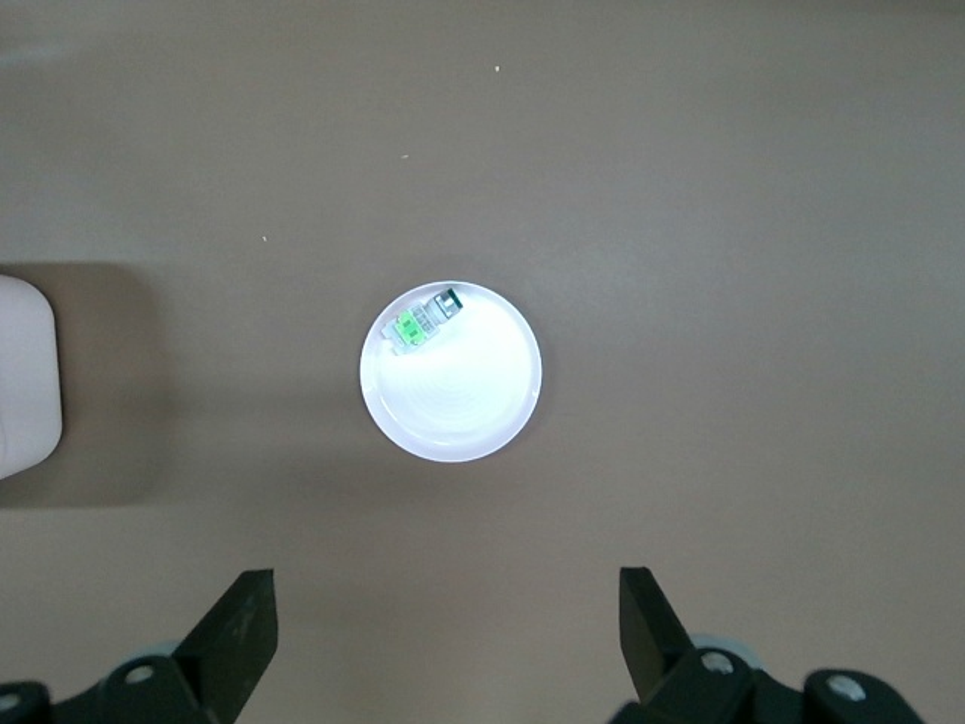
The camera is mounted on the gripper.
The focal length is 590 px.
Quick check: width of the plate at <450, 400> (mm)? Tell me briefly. Looks like 184 mm.
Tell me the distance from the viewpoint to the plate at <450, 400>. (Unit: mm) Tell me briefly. Estimated at 612 mm.
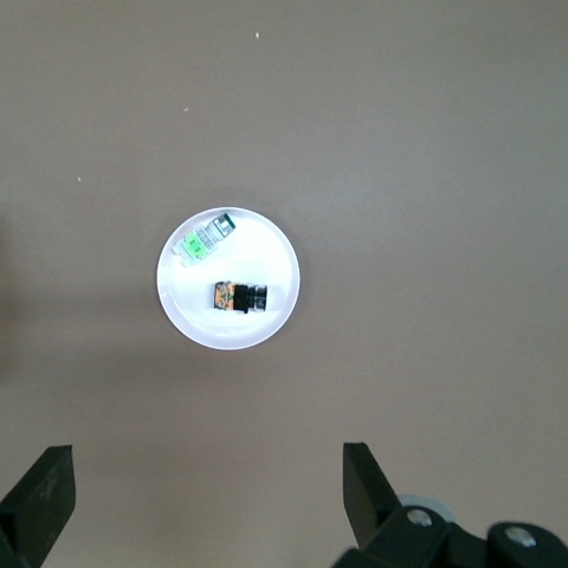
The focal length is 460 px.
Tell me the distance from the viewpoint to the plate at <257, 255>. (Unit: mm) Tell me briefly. Estimated at 604 mm.
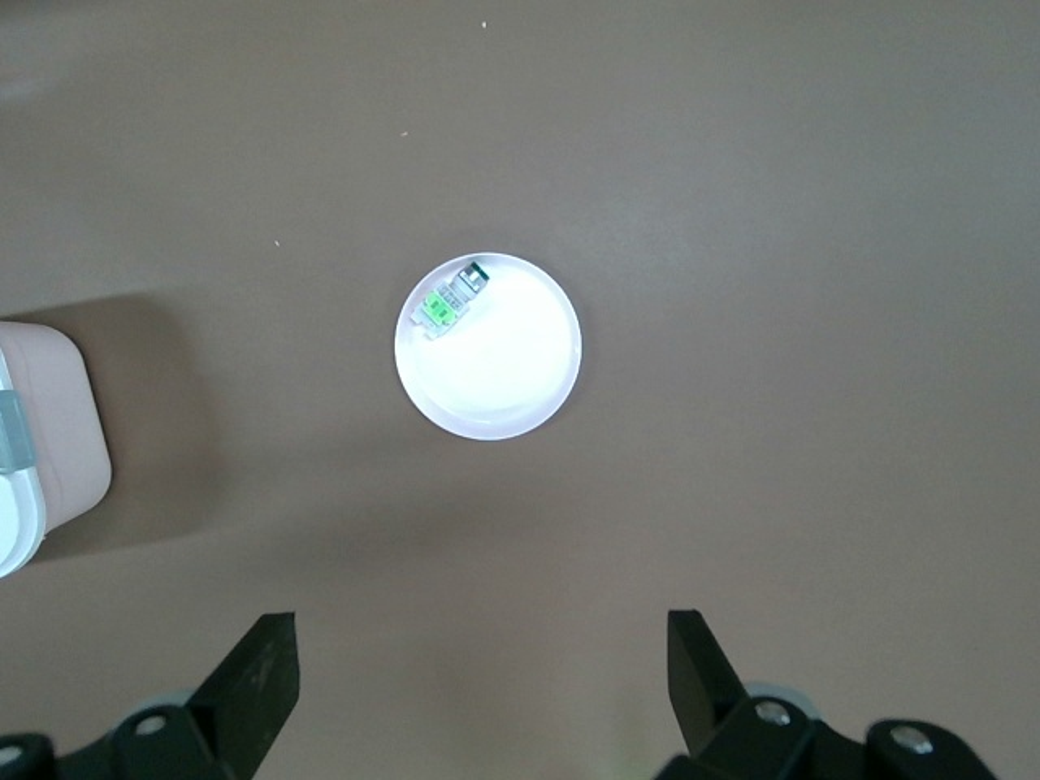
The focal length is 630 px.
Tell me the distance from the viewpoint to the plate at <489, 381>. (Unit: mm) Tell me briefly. Estimated at 641 mm.
